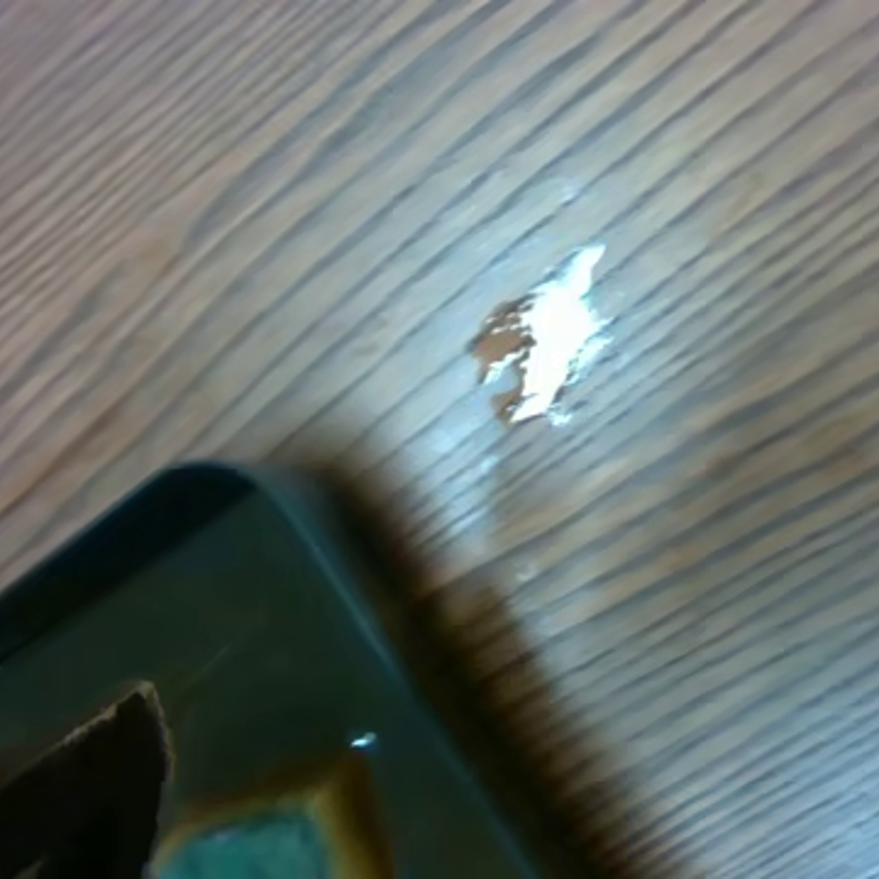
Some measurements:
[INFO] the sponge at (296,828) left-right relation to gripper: Left
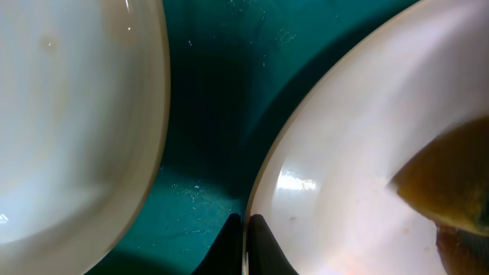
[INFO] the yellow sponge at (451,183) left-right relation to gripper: Right
